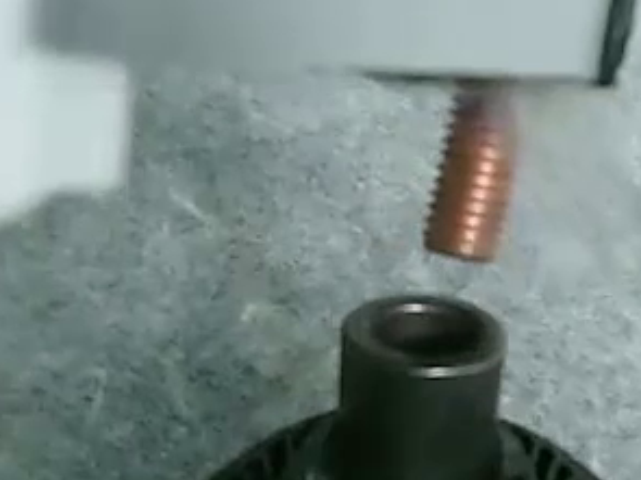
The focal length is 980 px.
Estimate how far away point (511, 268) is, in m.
0.26
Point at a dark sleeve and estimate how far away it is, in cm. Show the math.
Pixel: (420, 457)
Endpoints: (326, 440), (501, 476)
Apparent size = sqrt((501 - 326)^2 + (476 - 440)^2) = 179 px
Physical size: about 2.1 cm
Distance from the camera = focal length * physical size / apparent size = 980 * 2.1 / 179 = 11.5 cm
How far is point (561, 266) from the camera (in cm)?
26.6
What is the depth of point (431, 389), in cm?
10.3
